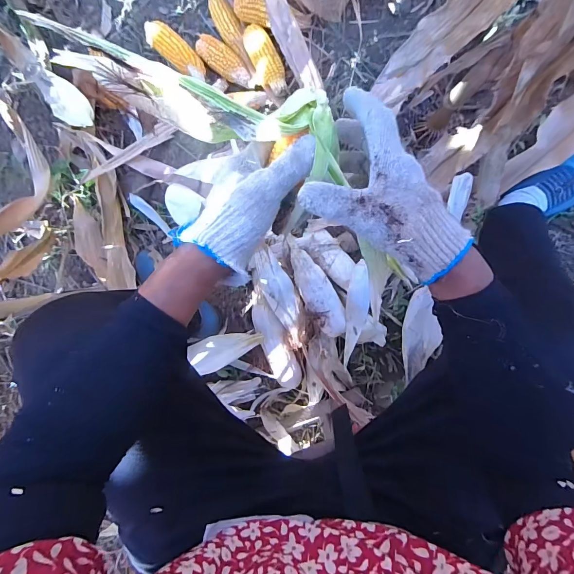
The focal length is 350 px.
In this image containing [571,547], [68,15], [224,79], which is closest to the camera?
[571,547]

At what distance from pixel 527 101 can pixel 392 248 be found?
36.8 cm

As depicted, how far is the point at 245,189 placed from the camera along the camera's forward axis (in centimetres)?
28.0

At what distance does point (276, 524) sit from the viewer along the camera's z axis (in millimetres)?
314

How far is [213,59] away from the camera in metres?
0.698

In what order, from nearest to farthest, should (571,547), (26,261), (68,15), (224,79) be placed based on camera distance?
(571,547) → (26,261) → (224,79) → (68,15)

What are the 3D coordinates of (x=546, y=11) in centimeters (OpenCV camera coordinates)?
(26.2, -27.8, 35.2)

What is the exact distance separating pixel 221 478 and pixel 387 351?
1.359ft

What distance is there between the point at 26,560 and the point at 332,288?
20.78 inches

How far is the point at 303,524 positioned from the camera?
307mm

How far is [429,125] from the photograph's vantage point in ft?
2.298

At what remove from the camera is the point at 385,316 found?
2.142 feet

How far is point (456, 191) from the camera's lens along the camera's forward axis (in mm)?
657

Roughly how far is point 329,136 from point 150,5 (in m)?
0.719

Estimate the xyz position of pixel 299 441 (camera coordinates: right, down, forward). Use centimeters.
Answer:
(2.7, 31.9, 72.1)

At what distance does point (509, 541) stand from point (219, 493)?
11.30 inches

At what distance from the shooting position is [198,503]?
38.9cm

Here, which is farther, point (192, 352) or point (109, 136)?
point (109, 136)

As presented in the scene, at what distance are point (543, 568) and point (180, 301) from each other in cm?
31.5

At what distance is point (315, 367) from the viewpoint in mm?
696

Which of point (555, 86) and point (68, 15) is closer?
point (555, 86)

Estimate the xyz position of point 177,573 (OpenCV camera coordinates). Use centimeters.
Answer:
(-7.7, 20.3, 24.7)

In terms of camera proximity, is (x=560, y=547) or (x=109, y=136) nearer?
(x=560, y=547)
